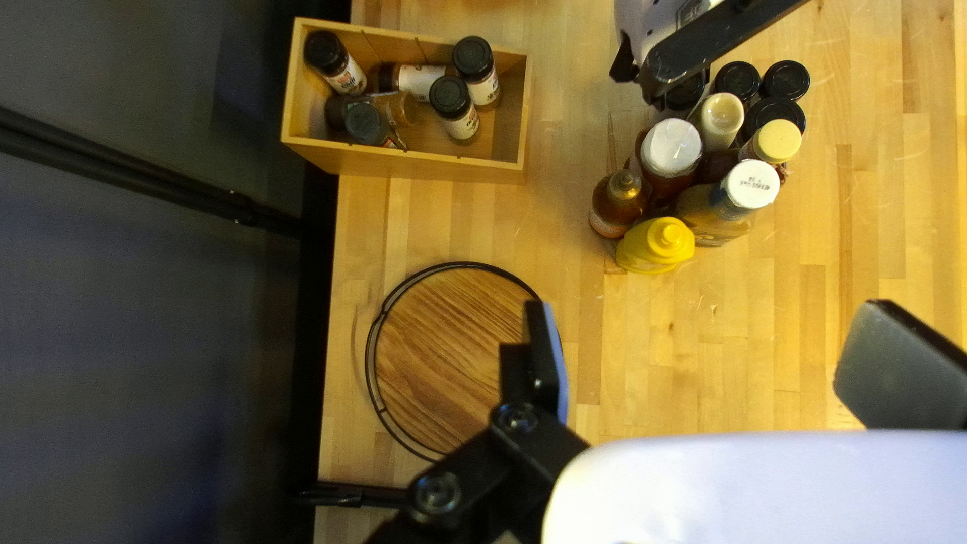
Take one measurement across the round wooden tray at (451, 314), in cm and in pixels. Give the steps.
Actual size ≈ 24.0 cm
Edge pixels: (401, 442), (476, 263)
Size in pixels = sqrt((476 - 401)^2 + (442 - 263)^2) = 194 px
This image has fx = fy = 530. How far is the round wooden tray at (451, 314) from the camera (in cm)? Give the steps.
Depth = focal length * actual size / size in pixels = 530 * 24.0 / 194 = 65.6 cm
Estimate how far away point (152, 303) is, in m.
0.61
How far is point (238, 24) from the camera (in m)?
0.75
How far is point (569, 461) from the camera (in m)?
0.09
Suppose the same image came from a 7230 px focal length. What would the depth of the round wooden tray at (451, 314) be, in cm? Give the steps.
Depth = focal length * actual size / size in pixels = 7230 * 24.0 / 194 = 894.4 cm
